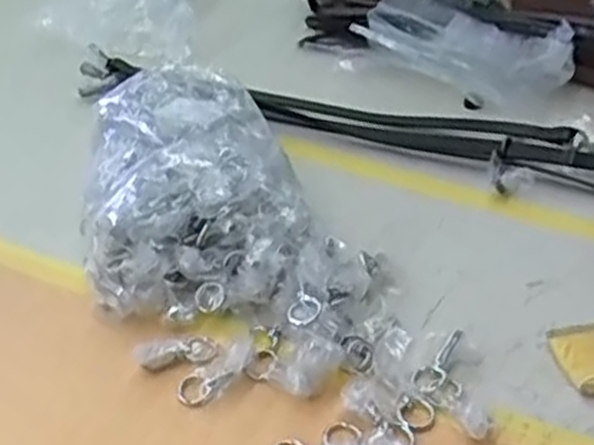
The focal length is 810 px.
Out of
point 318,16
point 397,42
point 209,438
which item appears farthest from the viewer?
point 318,16

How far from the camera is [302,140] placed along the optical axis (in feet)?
2.33

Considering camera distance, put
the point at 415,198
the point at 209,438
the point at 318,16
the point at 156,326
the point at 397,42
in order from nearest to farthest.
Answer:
the point at 209,438, the point at 156,326, the point at 415,198, the point at 397,42, the point at 318,16

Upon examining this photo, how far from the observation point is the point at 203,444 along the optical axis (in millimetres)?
458

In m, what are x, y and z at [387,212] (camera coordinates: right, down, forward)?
(0.071, -0.008, 0.642)

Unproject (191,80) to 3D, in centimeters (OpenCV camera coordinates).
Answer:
(-9.1, -12.1, 69.0)

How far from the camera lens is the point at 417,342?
1.695 ft

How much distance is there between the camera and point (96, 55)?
82.8 cm

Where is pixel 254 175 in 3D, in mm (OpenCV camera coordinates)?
(-31, -34, 577)

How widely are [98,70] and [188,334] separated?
1.274 ft

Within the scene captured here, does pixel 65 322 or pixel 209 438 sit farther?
pixel 65 322

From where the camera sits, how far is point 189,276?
536mm

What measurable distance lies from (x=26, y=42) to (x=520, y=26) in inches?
19.45

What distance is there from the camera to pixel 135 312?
1.731 feet

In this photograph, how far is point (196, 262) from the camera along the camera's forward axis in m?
0.53

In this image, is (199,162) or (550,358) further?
(199,162)

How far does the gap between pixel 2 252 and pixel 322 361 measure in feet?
0.88

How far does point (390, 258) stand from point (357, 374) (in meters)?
0.14

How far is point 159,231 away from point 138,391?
4.37 inches

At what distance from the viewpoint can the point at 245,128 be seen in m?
0.66

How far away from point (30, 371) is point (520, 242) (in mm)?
357

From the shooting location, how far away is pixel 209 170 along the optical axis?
56.7 cm

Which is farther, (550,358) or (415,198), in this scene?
(415,198)
